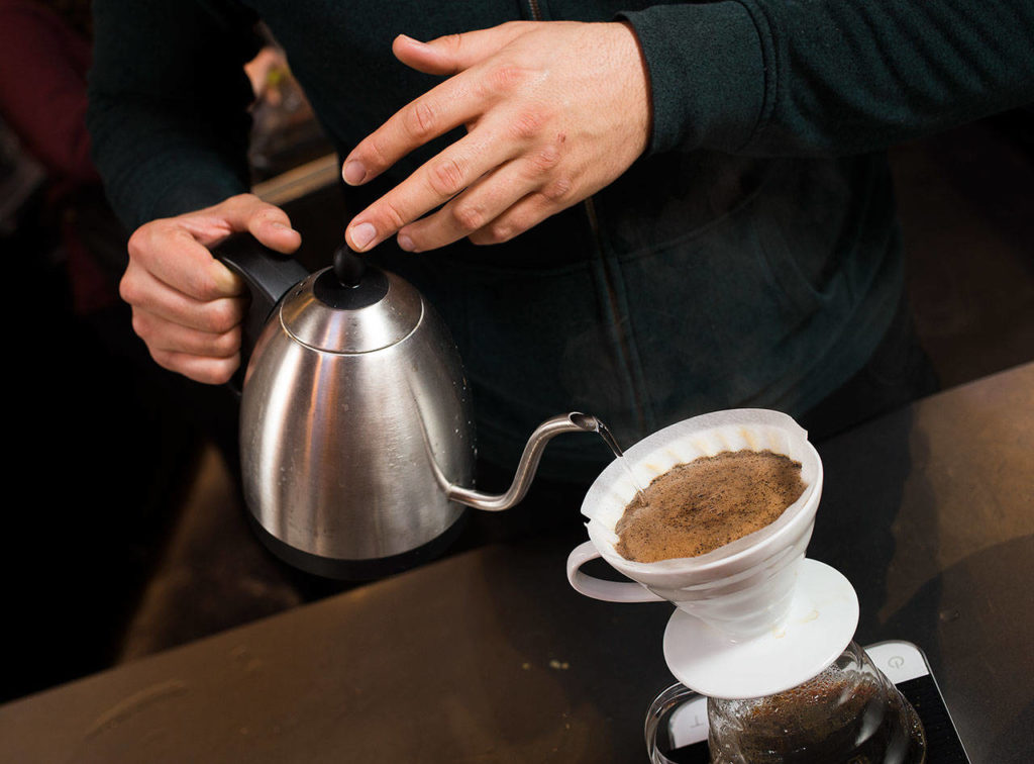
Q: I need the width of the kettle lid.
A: A gripper closing on the kettle lid needs an opening of about 7.6 cm.
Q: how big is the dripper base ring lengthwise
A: In real life, the dripper base ring is about 9.4 cm long.
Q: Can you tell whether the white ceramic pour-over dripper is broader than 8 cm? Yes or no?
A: yes
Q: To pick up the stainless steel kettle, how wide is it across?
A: The stainless steel kettle has a width of 19.1 cm.
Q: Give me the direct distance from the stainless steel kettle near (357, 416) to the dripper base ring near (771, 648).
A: A string stretched from the stainless steel kettle near (357, 416) to the dripper base ring near (771, 648) would measure 24.5 cm.
